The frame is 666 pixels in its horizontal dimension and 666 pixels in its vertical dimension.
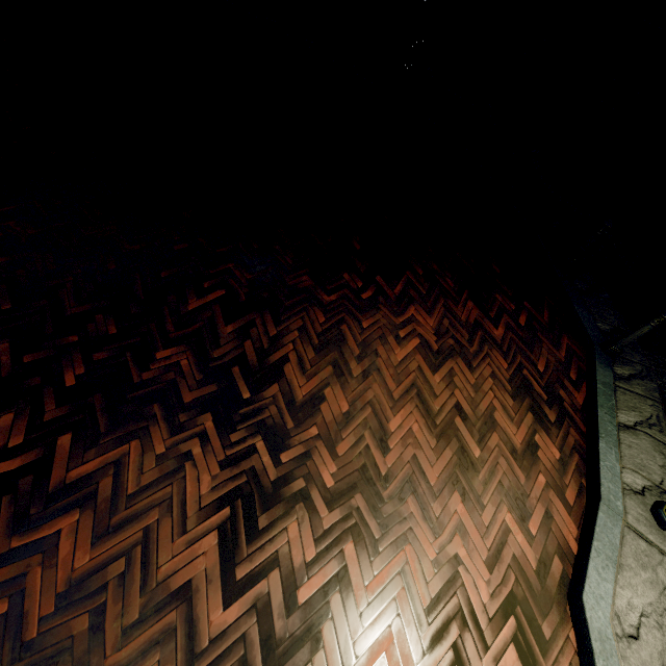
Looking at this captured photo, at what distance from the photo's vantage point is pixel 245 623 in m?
2.34

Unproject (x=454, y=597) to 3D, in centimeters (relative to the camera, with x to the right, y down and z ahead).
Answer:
(99, 217, 272)

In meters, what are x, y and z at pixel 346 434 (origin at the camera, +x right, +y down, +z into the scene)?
(0.13, 1.01, 3.33)

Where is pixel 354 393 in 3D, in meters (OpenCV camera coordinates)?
(0.23, 0.66, 3.62)

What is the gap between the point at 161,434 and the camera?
293 centimetres

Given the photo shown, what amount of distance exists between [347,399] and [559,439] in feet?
8.50

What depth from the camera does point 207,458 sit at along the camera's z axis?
2898mm

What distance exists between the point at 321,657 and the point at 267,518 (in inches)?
37.7

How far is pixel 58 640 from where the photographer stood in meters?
2.09

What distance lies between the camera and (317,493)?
2941 mm

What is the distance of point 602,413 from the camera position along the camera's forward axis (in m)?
4.06

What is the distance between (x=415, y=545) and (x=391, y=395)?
1414 millimetres

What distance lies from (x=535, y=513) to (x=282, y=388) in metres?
2.82

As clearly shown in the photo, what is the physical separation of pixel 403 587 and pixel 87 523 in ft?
8.09

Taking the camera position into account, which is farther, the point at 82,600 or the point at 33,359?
the point at 33,359

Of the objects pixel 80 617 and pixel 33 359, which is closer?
pixel 80 617

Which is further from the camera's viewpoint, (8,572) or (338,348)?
(338,348)

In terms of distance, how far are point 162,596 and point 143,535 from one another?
435mm

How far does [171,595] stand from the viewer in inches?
91.8

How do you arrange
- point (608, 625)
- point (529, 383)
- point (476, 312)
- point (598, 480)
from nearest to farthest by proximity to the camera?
point (608, 625)
point (598, 480)
point (529, 383)
point (476, 312)

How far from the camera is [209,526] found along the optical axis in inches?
103

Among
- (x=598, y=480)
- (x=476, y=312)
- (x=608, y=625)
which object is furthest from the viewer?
(x=476, y=312)

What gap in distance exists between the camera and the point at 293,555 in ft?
8.64
